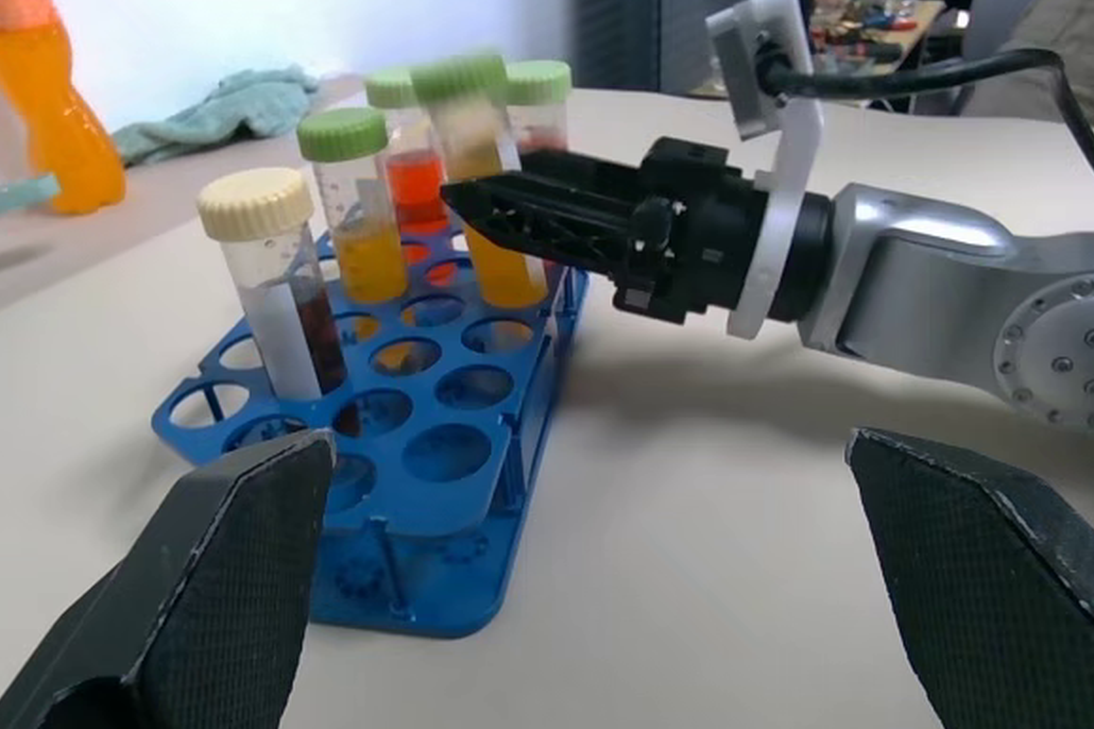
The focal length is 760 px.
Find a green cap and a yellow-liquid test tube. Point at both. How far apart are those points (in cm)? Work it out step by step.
Green cap: pixel (346, 133), depth ≈ 27.3 cm
Yellow-liquid test tube: pixel (460, 89), depth ≈ 25.9 cm
Difference in the image plane ≈ 4.4 cm
Depth difference = 27.3 - 25.9 = 1.4 cm
Straight-line distance = √(difference in the image plane² + depth difference²) = √(4.4² + 1.4²) = 4.6 cm
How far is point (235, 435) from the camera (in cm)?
24.8
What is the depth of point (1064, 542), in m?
0.07
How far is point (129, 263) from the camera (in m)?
0.49
